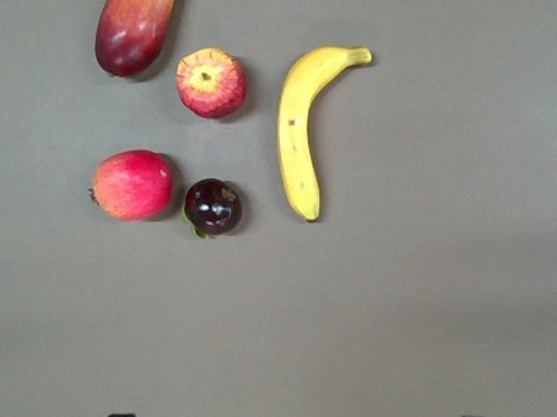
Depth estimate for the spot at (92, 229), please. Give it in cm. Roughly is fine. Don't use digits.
sixty-five centimetres
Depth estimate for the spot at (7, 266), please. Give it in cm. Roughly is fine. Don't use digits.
sixty-six centimetres
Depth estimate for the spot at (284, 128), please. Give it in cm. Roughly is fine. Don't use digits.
fifty-seven centimetres
